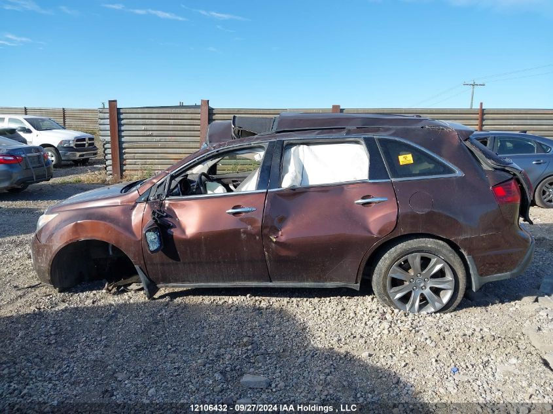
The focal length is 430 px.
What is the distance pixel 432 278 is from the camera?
153 inches

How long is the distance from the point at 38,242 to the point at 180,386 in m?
2.40

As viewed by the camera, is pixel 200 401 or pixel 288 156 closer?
pixel 200 401

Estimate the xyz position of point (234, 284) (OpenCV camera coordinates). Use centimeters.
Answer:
(-40, 74, 414)

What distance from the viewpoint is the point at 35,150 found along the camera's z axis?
1062 cm

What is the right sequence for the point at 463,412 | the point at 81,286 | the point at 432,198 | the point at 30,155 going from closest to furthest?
1. the point at 463,412
2. the point at 432,198
3. the point at 81,286
4. the point at 30,155

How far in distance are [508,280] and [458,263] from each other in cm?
143

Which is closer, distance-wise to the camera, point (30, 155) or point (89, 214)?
point (89, 214)

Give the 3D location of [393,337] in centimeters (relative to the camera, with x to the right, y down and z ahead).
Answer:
(98, 109, 361)

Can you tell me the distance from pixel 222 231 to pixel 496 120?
39.4 ft

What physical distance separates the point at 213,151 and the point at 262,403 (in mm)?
2350

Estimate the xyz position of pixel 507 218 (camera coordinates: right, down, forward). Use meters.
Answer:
(2.04, 0.10, 3.83)

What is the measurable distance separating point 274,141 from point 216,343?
1.91m

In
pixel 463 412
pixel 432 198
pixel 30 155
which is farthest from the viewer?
pixel 30 155

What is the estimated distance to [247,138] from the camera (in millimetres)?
4305

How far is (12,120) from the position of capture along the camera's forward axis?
16.2 metres

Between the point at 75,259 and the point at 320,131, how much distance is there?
116 inches

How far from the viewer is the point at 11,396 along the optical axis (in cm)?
296

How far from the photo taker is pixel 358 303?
425 cm

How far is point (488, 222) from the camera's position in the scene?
379cm

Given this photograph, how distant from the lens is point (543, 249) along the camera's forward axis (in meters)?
5.80

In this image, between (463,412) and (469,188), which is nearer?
(463,412)

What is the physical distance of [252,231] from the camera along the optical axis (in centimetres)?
394
